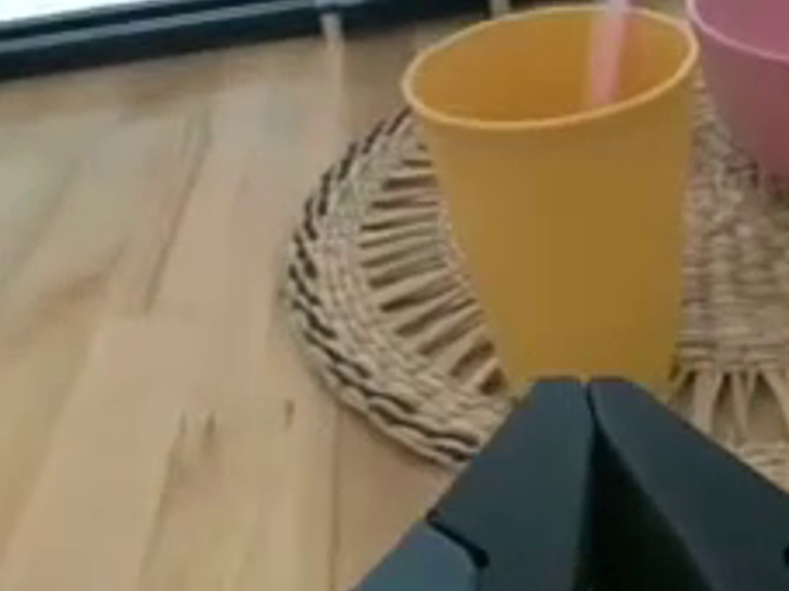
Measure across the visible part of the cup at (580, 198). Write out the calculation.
True size ≈ 6.9 cm
Edges: (443, 195), (683, 201)
Size in the image = √((683 - 443)² + (201 - 195)²) = 240 px
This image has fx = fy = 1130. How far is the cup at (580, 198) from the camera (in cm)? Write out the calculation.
Distance = focal length · true size / size in the image = 1130 · 6.9 / 240 = 32.5 cm
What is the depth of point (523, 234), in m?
0.32
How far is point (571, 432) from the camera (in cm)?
9.2
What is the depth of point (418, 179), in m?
0.53
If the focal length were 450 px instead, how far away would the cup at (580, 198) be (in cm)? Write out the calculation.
Distance = focal length · true size / size in the image = 450 · 6.9 / 240 = 12.9 cm
